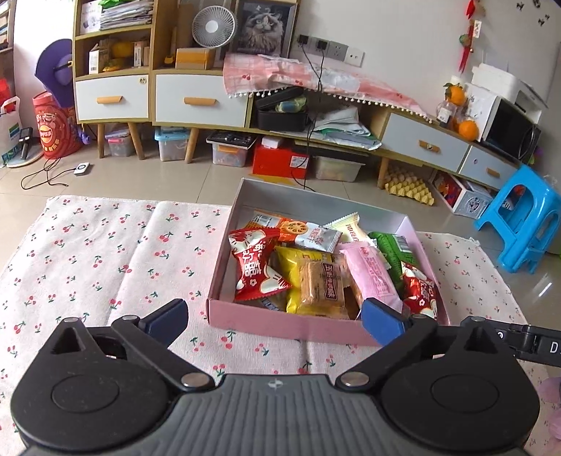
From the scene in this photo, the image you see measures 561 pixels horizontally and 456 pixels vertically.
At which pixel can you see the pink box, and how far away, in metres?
(288, 327), 0.224 metres

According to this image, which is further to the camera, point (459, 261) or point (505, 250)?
point (505, 250)

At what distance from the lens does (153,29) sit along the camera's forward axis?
2.253 ft

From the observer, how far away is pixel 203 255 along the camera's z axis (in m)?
0.30

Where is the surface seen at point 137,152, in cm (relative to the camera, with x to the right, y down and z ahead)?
(-61.8, -33.5, 102.7)

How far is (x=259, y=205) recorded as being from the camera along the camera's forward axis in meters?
0.37

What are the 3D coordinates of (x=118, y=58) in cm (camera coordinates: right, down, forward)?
(-68.0, -72.9, 82.6)

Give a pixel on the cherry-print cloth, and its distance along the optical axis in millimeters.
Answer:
(95, 252), 267 millimeters

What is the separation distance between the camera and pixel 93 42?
2.327ft

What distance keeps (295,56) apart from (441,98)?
2.501ft

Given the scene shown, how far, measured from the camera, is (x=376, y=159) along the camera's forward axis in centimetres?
120.8

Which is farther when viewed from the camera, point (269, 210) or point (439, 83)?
point (439, 83)

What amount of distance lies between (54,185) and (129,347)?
118.9cm

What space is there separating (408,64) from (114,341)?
1.43m

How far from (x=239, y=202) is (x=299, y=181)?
2.647 ft

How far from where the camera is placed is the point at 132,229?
1.008ft

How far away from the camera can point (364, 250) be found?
0.27 m

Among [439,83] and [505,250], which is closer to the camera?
[505,250]

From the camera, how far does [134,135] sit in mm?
974

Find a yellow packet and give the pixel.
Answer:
[295, 259]
